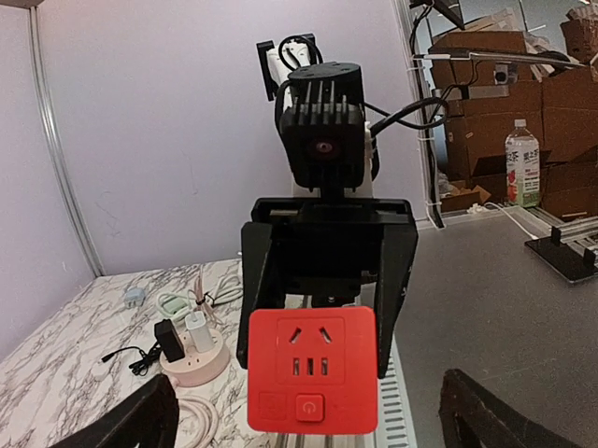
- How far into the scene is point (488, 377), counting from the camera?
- 0.284 metres.
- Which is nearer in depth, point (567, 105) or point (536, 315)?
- Point (536, 315).
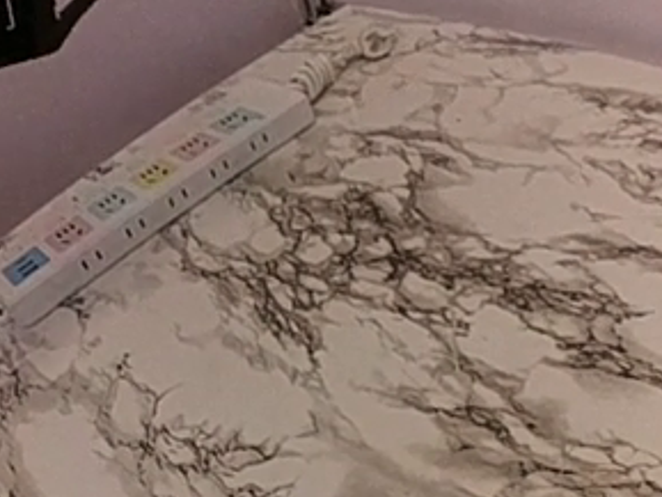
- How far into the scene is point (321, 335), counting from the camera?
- 0.483 metres.
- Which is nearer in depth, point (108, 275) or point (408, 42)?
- Point (108, 275).
